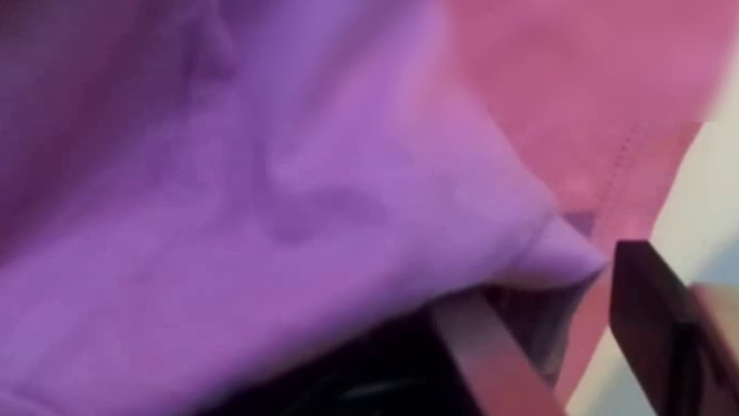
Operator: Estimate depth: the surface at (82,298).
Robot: 10.5 cm
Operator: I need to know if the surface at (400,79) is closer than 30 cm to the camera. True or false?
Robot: true
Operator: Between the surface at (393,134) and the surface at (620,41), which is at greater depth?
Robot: the surface at (620,41)
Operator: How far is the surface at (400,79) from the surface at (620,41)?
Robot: 5.9 cm
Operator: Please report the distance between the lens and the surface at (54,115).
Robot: 10.9 cm
